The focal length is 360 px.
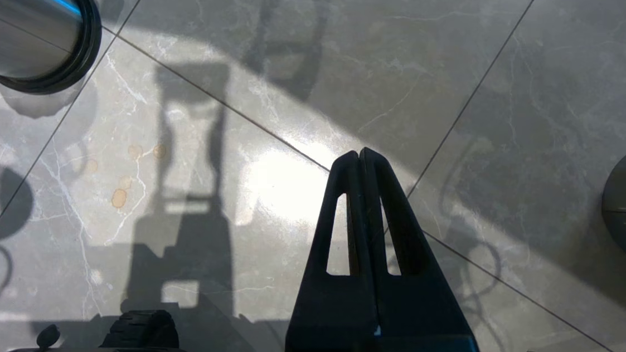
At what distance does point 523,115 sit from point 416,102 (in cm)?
18.3

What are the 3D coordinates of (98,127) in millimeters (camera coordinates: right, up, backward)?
(-387, 88, -658)

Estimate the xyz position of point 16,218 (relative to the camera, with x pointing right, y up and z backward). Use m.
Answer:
(-0.541, -0.077, -0.668)

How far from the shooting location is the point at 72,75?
652 millimetres

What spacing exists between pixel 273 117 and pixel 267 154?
6.5 centimetres

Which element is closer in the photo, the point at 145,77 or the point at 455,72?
the point at 455,72

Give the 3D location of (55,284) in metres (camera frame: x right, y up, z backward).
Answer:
(-0.464, -0.196, -0.657)

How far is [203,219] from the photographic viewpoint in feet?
2.084

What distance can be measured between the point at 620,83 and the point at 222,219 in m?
0.725

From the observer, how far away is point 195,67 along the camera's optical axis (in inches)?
25.39

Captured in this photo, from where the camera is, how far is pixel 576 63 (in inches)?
22.87

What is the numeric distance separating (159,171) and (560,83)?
715mm

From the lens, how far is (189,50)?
647 mm

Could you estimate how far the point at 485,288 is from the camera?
1.909ft

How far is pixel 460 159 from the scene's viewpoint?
594 millimetres

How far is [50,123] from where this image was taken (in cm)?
66.7

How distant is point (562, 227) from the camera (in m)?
0.574

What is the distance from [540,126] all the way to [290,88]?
43.6 cm

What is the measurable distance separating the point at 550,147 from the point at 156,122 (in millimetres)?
687

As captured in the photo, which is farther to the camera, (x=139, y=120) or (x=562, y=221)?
(x=139, y=120)
